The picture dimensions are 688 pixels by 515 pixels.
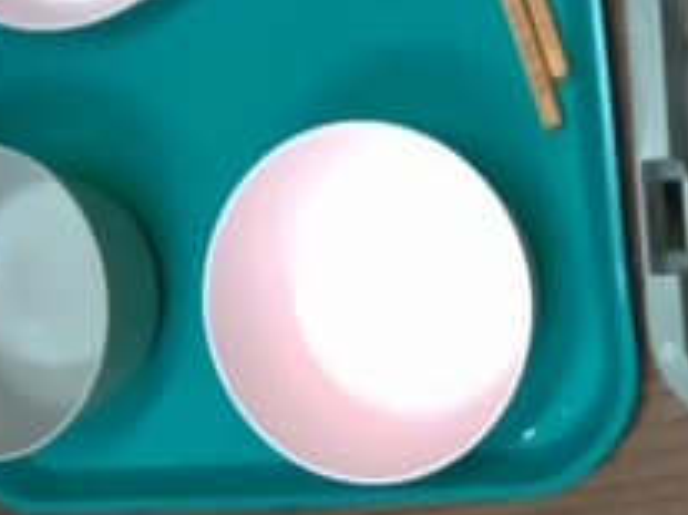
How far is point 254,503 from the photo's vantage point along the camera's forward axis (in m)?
0.43

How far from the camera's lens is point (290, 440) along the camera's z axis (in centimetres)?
38.5

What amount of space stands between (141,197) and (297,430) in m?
0.13

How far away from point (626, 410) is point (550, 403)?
0.04 m

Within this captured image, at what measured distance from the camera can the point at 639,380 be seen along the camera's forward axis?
1.214 ft

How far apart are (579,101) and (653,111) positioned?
0.11m

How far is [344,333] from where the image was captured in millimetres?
406

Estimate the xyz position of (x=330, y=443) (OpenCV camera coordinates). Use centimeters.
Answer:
(-0.3, 6.5, 38.5)

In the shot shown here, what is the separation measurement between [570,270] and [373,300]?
7.3 centimetres

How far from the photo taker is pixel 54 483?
1.587 ft

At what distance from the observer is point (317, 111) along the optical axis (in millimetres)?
422

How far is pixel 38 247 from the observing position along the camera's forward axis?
48.3cm

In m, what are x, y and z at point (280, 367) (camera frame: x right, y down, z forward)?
(-0.020, 0.039, 0.400)

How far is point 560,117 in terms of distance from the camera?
370 mm

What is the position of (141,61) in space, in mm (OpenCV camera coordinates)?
(-80, -80, 460)

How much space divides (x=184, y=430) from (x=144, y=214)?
89 millimetres

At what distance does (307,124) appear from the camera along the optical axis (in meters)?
0.42
